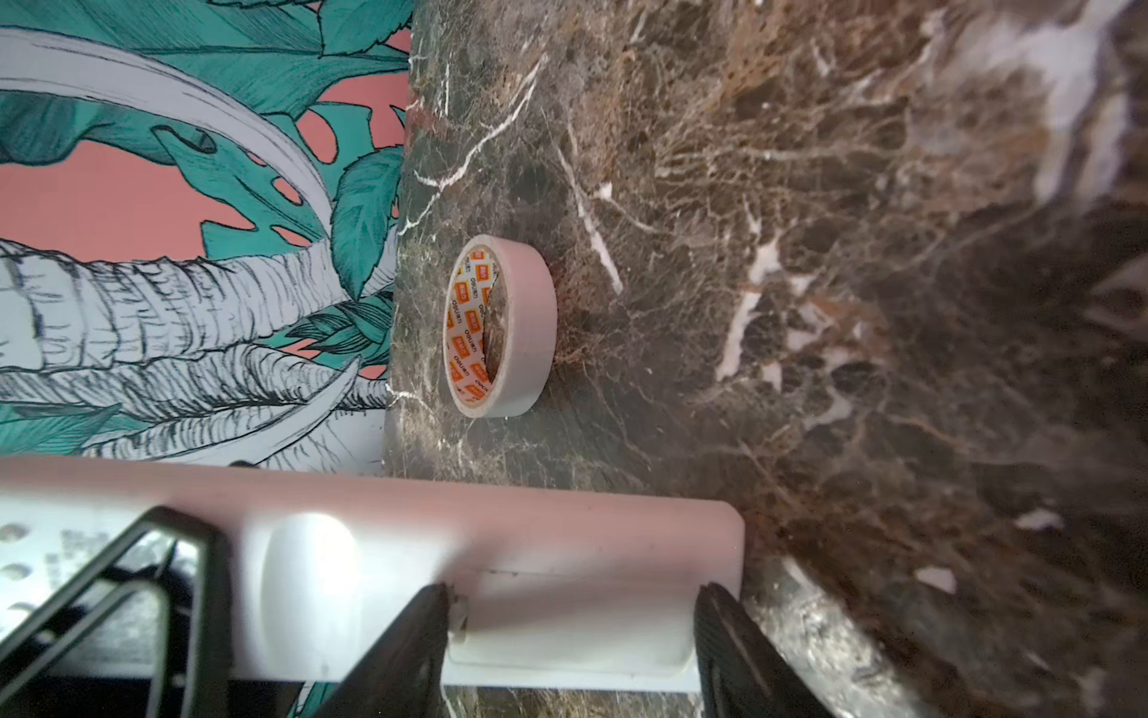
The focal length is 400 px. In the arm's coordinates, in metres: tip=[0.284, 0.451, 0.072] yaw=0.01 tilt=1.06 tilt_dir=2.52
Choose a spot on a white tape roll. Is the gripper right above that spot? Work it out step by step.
White tape roll: at (504, 262)
Spot straight below the gripper: (586, 595)
Gap right in the image ≈ -0.087 m
Gap up in the image ≈ 0.105 m
Image right, in the arm's axes = (cos(yaw), sin(yaw)) = (cos(0.01), sin(0.01)) = (1.000, 0.010)
Image up, in the arm's axes = (-sin(yaw), cos(yaw)) = (-0.010, 1.000)
Move = gap right × image right + gap up × image up = -0.087 × (1.000, 0.010) + 0.105 × (-0.010, 1.000) = (-0.088, 0.104) m
Target = tip + move = (0.284, 0.451) + (-0.088, 0.104) = (0.196, 0.555) m
Distance to move = √((-0.088)² + 0.104²) = 0.136 m
Lined up (within 0.02 m)? 0.136 ≥ 0.02, so no
